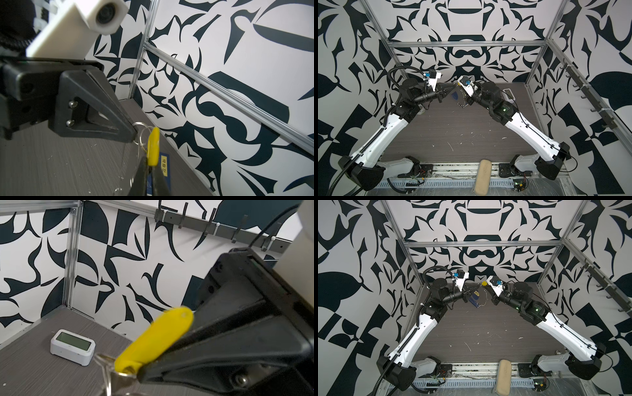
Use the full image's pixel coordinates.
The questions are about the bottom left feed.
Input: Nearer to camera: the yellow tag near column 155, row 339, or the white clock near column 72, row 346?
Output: the yellow tag
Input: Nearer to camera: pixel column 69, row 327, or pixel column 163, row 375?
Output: pixel column 163, row 375
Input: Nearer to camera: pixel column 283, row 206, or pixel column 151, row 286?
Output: pixel column 283, row 206
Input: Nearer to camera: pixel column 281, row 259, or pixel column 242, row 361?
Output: pixel column 242, row 361
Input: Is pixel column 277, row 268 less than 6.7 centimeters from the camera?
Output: no
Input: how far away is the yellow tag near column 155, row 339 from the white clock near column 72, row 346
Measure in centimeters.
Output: ~59.7 centimeters
